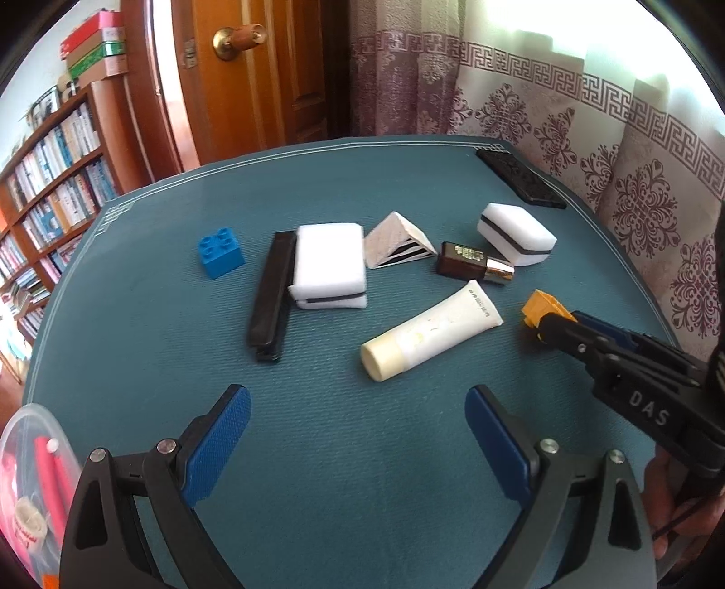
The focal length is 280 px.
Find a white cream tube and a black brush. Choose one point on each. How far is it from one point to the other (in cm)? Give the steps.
White cream tube: pixel (431, 333), depth ≈ 15.2 cm
Black brush: pixel (271, 295), depth ≈ 15.8 cm
Offset across the image ≈ 9.4 cm
Depth offset = 15.8 − 15.2 = 0.6 cm
Total distance = √(offset across the image² + depth offset²) = √(9.4² + 0.6²) = 9.4 cm
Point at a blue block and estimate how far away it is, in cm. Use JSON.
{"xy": [221, 256], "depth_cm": 19.1}
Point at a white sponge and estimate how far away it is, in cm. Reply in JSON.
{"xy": [330, 265], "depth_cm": 17.0}
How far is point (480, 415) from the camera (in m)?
0.093
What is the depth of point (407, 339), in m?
0.147
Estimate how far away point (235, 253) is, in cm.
19.8
